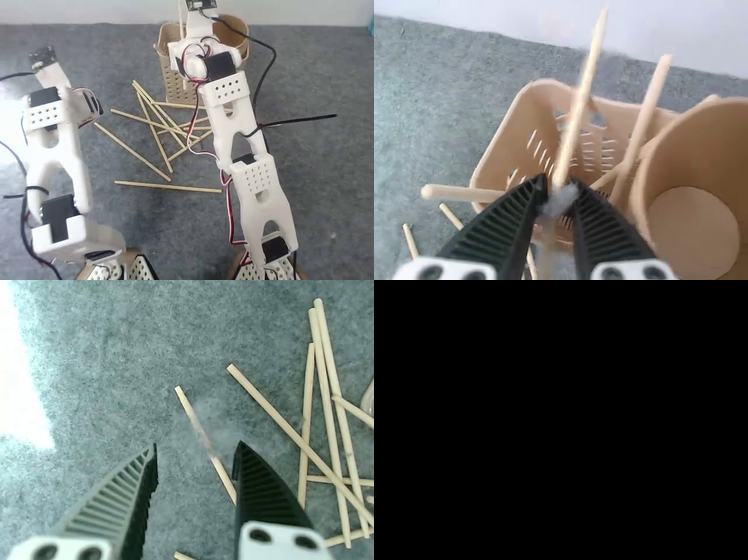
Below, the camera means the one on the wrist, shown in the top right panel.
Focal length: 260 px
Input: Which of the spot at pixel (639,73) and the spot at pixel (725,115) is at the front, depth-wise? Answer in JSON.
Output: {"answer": "spot at pixel (725,115)"}
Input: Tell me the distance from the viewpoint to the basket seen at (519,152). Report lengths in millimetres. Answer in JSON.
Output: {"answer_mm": 164}
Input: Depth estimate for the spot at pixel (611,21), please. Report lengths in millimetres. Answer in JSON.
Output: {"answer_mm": 293}
